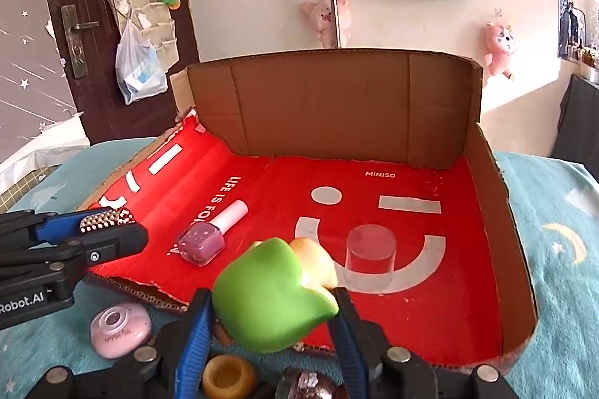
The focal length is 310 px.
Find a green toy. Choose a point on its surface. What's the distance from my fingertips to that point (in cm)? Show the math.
Where the fingertips would meet: pixel (273, 302), depth ≈ 12.9 cm
Green toy: pixel (265, 301), depth ≈ 9.9 cm
Forward = object depth - fingertip depth = 9.9 - 12.9 = -3.0 cm
Right of the fingertips ≈ -0.3 cm
Down from the fingertips ≈ -0.9 cm
Distance = sqrt(forward^2 + right^2 + down^2) = sqrt((-3.0)^2 + (-0.3)^2 + (-0.9)^2) = 3.1 cm
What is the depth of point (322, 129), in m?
0.363
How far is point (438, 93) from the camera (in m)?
0.278
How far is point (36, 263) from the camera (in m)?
0.115
